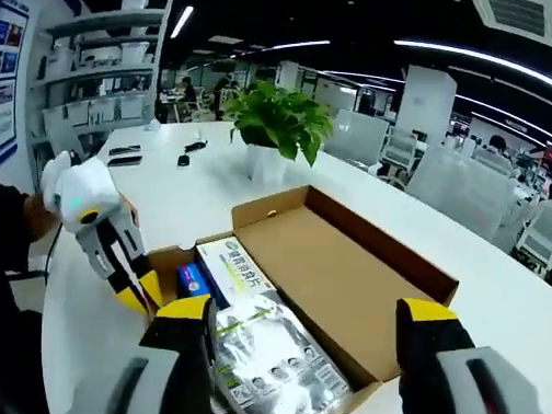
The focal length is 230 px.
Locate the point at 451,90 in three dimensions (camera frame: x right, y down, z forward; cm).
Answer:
(386.8, -260.0, 355.4)

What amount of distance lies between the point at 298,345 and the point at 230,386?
0.086 m

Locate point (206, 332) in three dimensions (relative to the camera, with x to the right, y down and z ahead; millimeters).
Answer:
(-29, 51, 82)

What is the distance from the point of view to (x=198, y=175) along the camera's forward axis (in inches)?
29.92

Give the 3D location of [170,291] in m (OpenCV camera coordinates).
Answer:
(-0.166, 0.132, 0.316)

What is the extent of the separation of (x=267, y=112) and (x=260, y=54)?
555.2 cm

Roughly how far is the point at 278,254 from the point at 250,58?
6.035 meters

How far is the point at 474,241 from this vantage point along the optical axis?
0.580m

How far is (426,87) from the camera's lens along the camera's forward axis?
3.938 metres

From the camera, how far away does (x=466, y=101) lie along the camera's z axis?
3.523 m

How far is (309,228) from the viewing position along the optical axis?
0.373 meters

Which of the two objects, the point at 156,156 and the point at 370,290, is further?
the point at 156,156

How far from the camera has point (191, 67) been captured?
4.827 meters

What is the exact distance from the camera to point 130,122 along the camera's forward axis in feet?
6.132

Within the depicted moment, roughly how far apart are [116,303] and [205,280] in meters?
0.172

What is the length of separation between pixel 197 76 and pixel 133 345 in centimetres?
615.1

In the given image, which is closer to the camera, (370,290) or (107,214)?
(107,214)

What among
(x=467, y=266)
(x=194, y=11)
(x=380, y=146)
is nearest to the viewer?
(x=467, y=266)

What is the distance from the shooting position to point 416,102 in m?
4.217

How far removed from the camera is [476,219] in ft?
2.150

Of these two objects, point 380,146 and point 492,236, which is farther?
point 380,146

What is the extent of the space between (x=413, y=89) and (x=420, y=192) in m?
4.944

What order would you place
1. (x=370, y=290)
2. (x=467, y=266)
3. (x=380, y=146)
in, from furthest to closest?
1. (x=380, y=146)
2. (x=467, y=266)
3. (x=370, y=290)
